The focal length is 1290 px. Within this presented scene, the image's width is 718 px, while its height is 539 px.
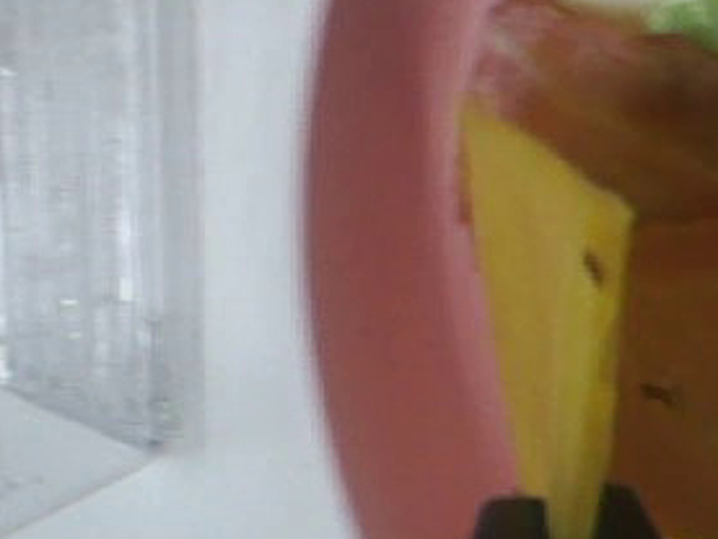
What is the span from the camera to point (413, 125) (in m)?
0.202

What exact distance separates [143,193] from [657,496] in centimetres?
16.5

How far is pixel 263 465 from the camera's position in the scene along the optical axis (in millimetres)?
281

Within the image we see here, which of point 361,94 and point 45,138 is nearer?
point 361,94

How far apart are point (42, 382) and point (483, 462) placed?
0.164 metres

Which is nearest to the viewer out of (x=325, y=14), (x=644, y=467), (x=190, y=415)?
(x=644, y=467)

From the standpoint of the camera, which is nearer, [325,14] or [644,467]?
[644,467]

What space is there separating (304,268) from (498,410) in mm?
39

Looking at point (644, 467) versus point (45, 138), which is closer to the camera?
point (644, 467)

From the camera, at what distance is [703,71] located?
0.495 feet

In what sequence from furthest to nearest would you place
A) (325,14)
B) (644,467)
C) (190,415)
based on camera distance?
(190,415) > (325,14) > (644,467)

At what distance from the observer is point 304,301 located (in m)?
0.204

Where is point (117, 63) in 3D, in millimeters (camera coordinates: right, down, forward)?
(-52, -45, 293)

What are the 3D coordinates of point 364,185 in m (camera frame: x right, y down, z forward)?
(0.001, -0.013, 0.203)

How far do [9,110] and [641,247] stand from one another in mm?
214

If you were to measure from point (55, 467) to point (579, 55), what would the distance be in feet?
0.629

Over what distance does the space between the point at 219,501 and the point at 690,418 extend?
162 millimetres

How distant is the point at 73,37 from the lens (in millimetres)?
304

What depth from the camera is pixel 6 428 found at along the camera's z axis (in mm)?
338

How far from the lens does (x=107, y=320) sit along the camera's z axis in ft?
1.033

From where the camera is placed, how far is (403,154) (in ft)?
0.667

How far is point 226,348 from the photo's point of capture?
0.283 m

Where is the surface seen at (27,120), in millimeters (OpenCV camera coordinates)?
(-78, -36, 325)
